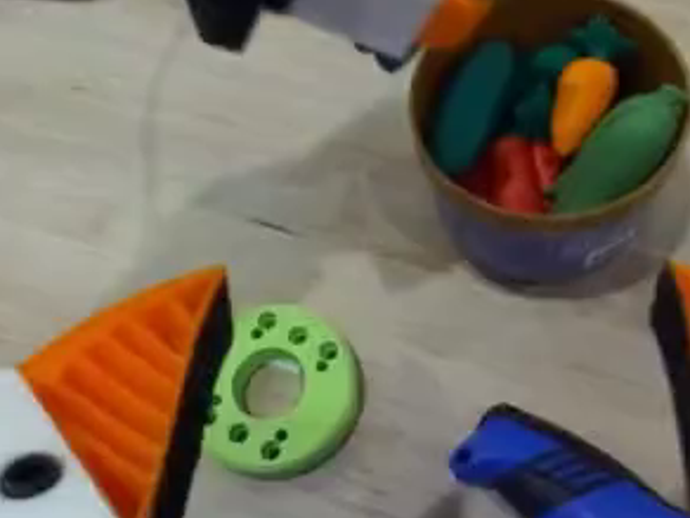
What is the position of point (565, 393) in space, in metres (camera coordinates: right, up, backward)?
(0.116, -0.071, -0.447)

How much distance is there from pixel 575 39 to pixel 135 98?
29.0 cm

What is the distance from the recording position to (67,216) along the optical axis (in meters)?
0.544

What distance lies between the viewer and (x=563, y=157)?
0.434m

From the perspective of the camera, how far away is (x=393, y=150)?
53.1 cm

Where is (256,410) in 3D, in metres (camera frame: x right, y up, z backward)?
(-0.046, -0.081, -0.469)

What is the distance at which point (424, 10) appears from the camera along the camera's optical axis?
0.325 meters

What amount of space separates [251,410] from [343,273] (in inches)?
3.61

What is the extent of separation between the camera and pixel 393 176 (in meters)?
0.522

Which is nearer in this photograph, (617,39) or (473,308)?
(617,39)

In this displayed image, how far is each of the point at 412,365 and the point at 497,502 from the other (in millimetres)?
84

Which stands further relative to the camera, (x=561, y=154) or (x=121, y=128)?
(x=121, y=128)

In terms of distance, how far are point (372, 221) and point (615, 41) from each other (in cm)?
17.1

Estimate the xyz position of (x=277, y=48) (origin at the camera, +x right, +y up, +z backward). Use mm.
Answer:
(-44, 141, -580)

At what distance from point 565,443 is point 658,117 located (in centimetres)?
16.0

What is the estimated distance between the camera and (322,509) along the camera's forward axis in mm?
441

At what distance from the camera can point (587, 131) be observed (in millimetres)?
422

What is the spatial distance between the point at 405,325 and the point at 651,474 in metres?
0.149

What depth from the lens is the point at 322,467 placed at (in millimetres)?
450

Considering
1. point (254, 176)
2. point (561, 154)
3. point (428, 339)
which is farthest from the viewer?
point (254, 176)

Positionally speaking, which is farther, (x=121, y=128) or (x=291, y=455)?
(x=121, y=128)

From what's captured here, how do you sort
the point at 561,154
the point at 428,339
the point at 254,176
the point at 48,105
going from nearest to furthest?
the point at 561,154
the point at 428,339
the point at 254,176
the point at 48,105

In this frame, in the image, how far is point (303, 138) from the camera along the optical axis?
0.544 meters
